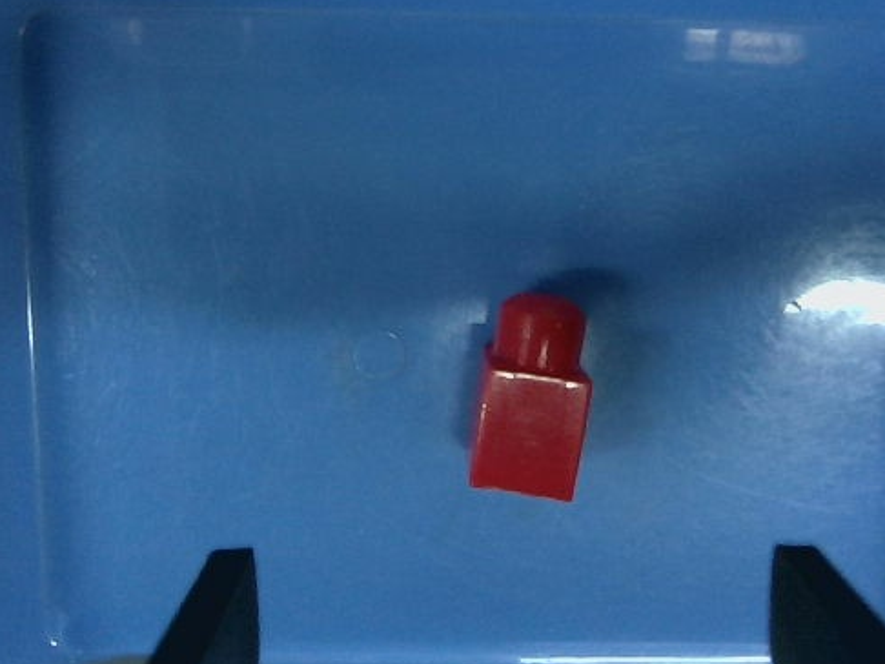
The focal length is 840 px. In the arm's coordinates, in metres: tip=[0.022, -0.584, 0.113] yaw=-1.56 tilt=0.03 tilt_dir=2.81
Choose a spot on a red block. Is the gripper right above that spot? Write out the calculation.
Red block: pixel (534, 384)
Spot straight below the gripper: (498, 414)
Gap right in the image ≈ 0.010 m
Gap up in the image ≈ 0.008 m
Image right, in the arm's axes = (cos(yaw), sin(yaw)) = (cos(-1.56), sin(-1.56)) = (0.011, -1.000)
Image up, in the arm's axes = (-sin(yaw), cos(yaw)) = (1.000, 0.011)
Move = gap right * image right + gap up * image up = 0.010 * (0.011, -1.000) + 0.008 * (1.000, 0.011) = (0.008, -0.010) m
Goal = tip + move = (0.022, -0.584) + (0.008, -0.010) = (0.030, -0.594) m
Distance to move = sqrt(0.008^2 + (-0.010)^2) = 0.013 m
Lined up (within 0.02 m)? 0.013 < 0.02, so yes
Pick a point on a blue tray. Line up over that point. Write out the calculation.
Blue tray: pixel (235, 162)
Spot straight below the gripper: (498, 414)
Gap right in the image ≈ -0.082 m
Gap up in the image ≈ 0.072 m
Image right, in the arm's axes = (cos(yaw), sin(yaw)) = (cos(-1.56), sin(-1.56)) = (0.011, -1.000)
Image up, in the arm's axes = (-sin(yaw), cos(yaw)) = (1.000, 0.011)
Move = gap right * image right + gap up * image up = -0.082 * (0.011, -1.000) + 0.072 * (1.000, 0.011) = (0.071, 0.083) m
Goal = tip + move = (0.022, -0.584) + (0.071, 0.083) = (0.093, -0.501) m
Distance to move = sqrt(0.071^2 + 0.083^2) = 0.109 m
Lined up already (within 0.02 m)? 0.109 >= 0.02, so no
